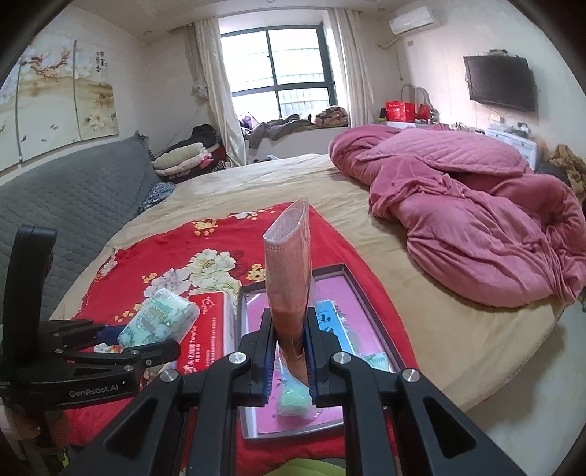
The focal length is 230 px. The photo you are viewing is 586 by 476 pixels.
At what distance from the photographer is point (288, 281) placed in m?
0.082

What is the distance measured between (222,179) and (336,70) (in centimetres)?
267.4

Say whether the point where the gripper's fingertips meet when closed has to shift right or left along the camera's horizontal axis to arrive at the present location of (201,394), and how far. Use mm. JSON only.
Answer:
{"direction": "left", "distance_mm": 29}

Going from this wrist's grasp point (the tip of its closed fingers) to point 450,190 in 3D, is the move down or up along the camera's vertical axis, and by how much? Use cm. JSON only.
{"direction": "up", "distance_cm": 19.3}

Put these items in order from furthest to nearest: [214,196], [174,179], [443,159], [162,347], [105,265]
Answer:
[174,179], [214,196], [105,265], [443,159], [162,347]

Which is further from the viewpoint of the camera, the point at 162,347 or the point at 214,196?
the point at 214,196

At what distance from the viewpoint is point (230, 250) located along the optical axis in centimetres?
63.8

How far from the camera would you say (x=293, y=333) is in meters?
0.096

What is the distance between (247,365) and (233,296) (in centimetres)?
41.7

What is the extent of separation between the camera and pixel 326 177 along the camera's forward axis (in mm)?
1151

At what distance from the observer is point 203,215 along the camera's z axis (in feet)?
3.070

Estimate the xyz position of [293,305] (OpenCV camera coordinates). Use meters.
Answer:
(0.001, 0.019, 0.087)

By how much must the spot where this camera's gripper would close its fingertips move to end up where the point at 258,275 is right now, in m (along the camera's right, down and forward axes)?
(-0.079, 0.010, 0.403)

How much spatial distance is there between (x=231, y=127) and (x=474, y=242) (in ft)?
8.589

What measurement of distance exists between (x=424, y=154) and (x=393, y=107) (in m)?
2.360

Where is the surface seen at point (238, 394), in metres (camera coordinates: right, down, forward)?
(-0.017, 0.045, 0.062)

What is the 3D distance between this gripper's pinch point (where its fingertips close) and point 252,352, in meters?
0.050

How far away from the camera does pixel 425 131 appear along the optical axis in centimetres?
76.7

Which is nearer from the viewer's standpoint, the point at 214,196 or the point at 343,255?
the point at 343,255

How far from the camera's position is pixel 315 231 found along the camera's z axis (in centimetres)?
64.7

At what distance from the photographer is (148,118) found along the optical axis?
1.952m

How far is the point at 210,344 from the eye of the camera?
0.910 ft

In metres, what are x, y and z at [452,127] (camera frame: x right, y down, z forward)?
(1.796, -1.420, 1.699)

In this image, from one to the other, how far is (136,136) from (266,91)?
227.4cm

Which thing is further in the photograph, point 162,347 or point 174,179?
point 174,179

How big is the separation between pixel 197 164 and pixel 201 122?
109.3 centimetres

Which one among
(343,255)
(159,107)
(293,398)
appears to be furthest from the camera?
(159,107)
